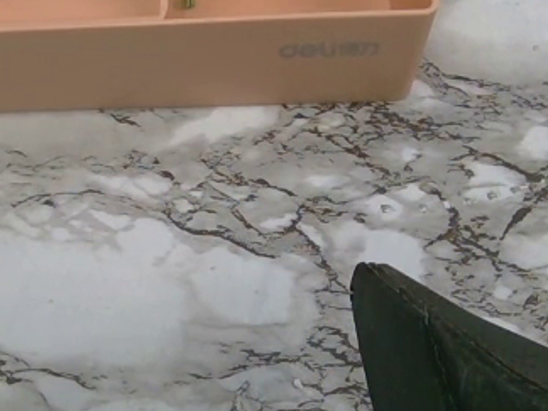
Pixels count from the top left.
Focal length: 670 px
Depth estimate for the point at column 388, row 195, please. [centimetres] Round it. Approx. 22cm
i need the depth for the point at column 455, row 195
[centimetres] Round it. Approx. 22cm
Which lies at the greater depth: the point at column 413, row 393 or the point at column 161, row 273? The point at column 161, row 273
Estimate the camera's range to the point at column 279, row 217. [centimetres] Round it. Approx. 21cm
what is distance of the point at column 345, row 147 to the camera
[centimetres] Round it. Approx. 23cm
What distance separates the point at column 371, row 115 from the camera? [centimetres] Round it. Approx. 23cm
